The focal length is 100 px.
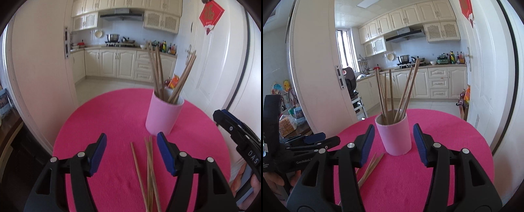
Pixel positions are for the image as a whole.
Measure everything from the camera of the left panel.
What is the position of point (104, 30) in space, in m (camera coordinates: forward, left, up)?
(1.941, 0.681, 2.032)

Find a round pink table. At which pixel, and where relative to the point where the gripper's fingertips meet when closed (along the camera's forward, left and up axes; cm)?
[106,117], offset (17.0, 7.7, 1.0)

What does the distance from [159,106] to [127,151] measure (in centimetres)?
12.6

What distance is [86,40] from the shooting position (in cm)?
212.5

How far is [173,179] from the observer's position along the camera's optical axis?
165mm

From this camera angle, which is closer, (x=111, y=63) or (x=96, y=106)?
(x=96, y=106)

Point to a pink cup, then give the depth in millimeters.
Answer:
(163,116), 223 millimeters

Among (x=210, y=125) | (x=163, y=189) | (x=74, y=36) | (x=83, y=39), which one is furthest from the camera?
(x=83, y=39)

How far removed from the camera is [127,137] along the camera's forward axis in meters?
0.25

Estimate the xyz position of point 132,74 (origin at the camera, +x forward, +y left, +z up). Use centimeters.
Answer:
(213.6, -3.4, 76.2)

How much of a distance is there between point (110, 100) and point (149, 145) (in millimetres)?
221

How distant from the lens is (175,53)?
1763 mm

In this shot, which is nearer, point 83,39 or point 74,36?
point 74,36

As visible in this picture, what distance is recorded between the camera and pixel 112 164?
188 mm

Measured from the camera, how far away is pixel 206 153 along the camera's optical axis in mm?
211

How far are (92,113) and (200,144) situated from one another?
35.7 centimetres

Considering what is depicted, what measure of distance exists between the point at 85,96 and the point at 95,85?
0.45 meters

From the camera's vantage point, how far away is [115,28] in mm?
1875

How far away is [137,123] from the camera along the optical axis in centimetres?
29.5
